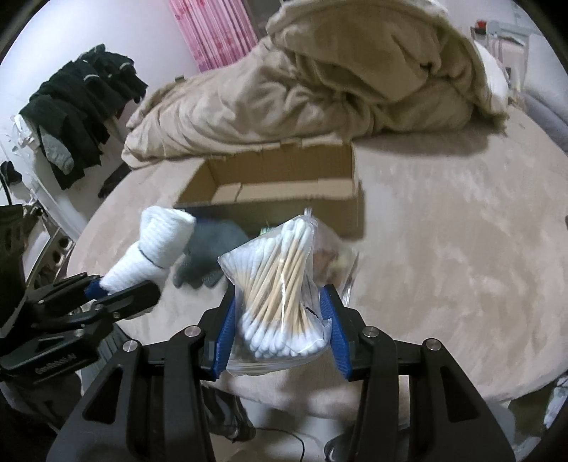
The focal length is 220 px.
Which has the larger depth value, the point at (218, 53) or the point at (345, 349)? point at (218, 53)
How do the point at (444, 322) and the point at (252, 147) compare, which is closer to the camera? point at (444, 322)
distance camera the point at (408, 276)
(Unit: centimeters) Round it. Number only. 21
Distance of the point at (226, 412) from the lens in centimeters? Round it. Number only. 41
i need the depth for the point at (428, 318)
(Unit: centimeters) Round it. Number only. 17
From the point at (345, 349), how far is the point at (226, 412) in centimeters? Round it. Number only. 57
